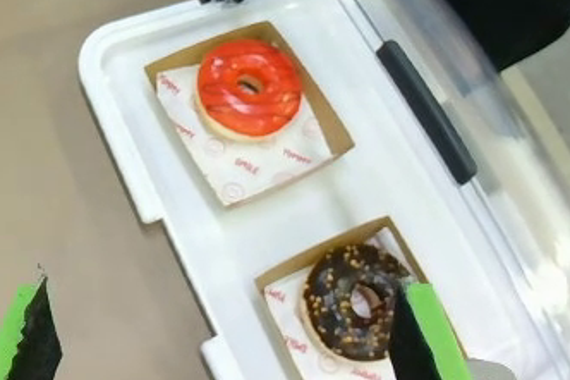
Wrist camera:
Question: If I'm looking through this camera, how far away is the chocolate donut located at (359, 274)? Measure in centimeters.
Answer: 45.3

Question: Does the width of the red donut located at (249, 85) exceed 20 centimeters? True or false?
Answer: False.

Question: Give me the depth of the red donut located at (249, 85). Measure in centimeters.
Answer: 52.2

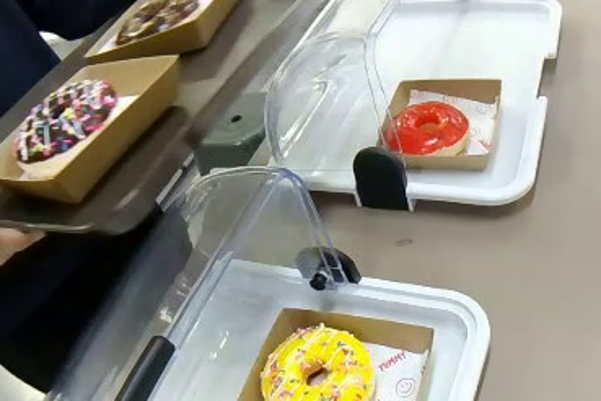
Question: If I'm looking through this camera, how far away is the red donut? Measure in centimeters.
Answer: 65.1

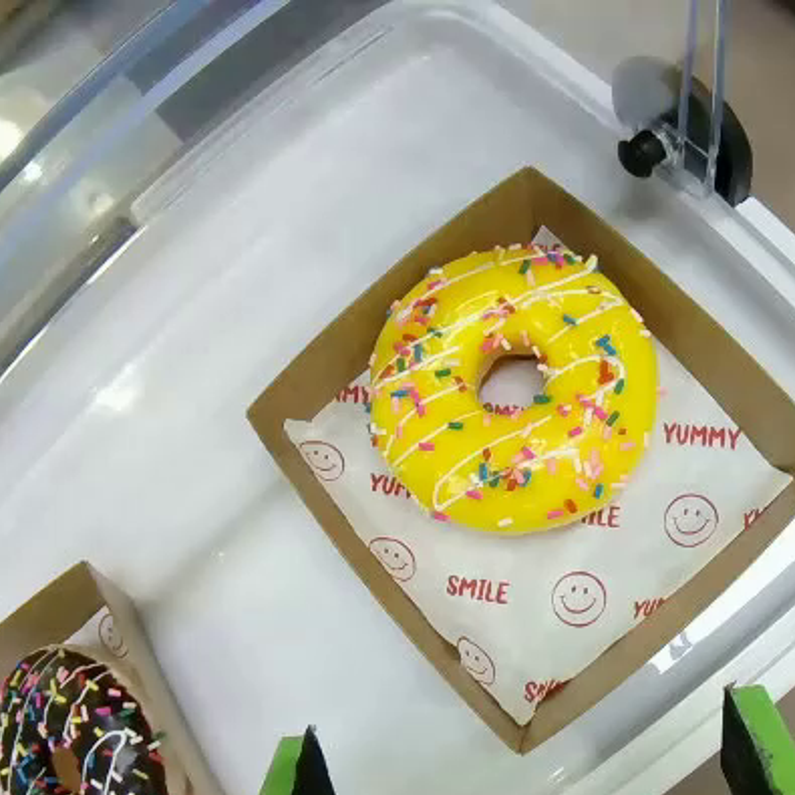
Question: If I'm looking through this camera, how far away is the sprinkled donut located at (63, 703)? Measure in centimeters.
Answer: 21.9

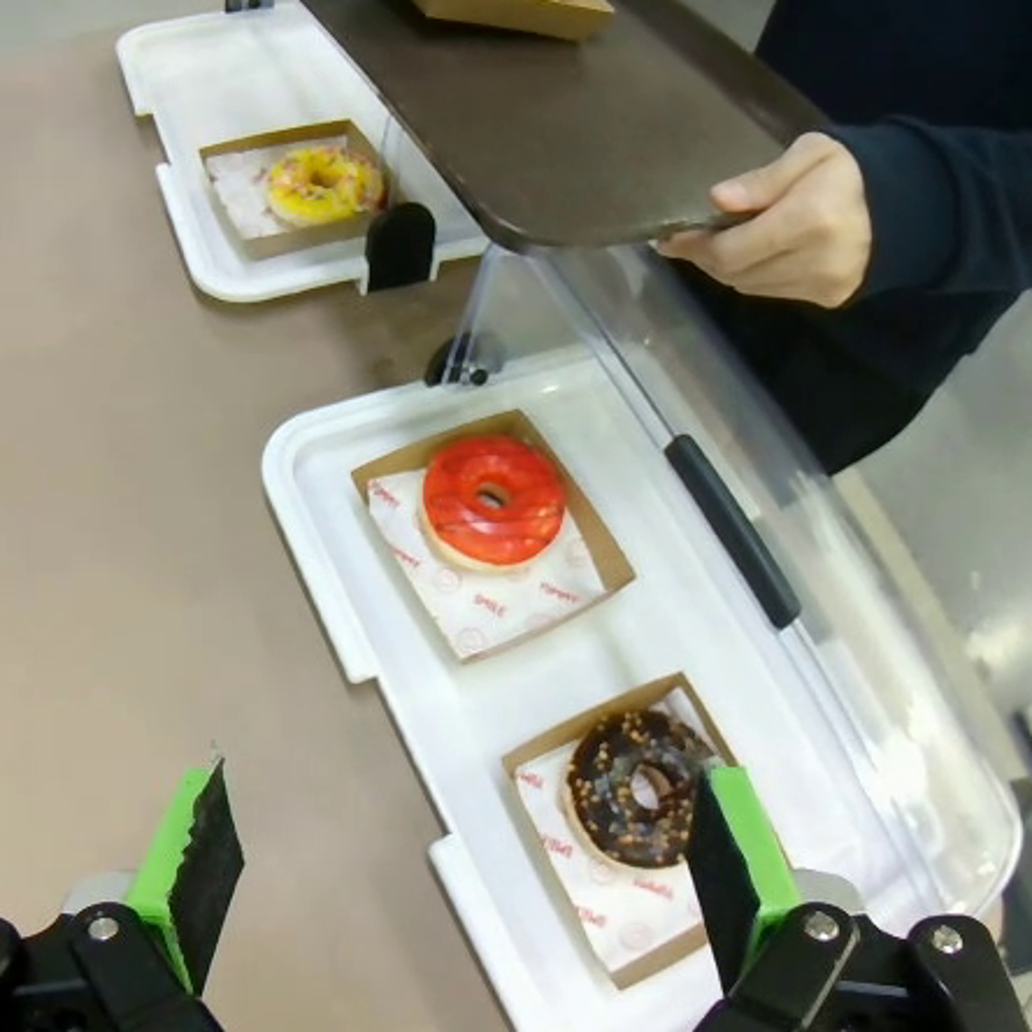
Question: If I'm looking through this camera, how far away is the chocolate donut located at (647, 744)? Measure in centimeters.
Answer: 45.6

